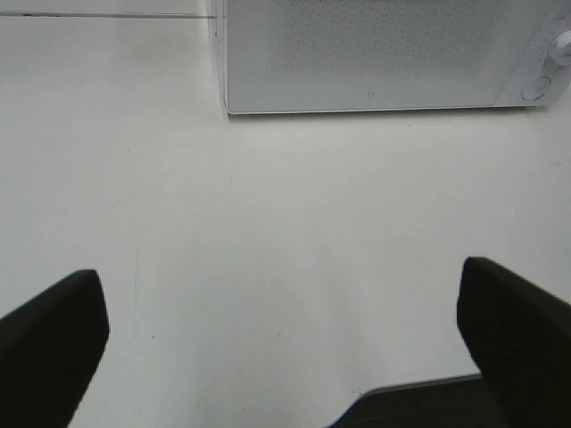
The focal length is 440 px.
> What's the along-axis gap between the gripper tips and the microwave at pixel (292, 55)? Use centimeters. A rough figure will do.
Roughly 39 centimeters
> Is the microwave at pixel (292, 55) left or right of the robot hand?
Right
